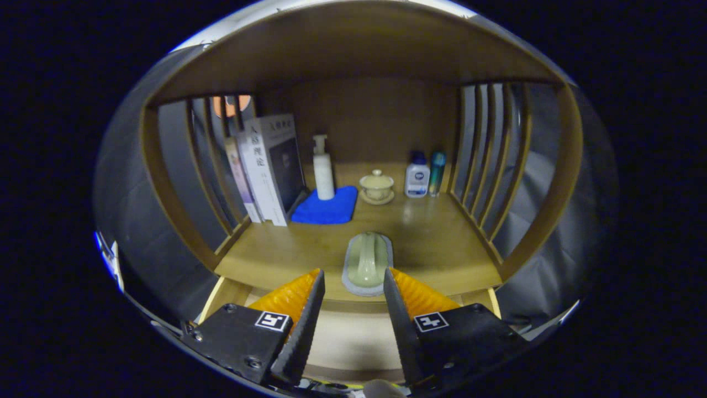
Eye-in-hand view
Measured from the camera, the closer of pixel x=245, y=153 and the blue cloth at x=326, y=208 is pixel x=245, y=153.
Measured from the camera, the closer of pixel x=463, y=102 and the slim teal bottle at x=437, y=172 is pixel x=463, y=102.
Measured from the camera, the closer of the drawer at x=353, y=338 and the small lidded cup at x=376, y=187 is the drawer.
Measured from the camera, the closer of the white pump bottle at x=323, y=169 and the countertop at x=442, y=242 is the countertop.
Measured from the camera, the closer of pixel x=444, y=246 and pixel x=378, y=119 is pixel x=444, y=246.
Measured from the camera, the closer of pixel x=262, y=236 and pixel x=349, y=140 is pixel x=262, y=236.
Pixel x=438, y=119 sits 37.3 cm from the camera.
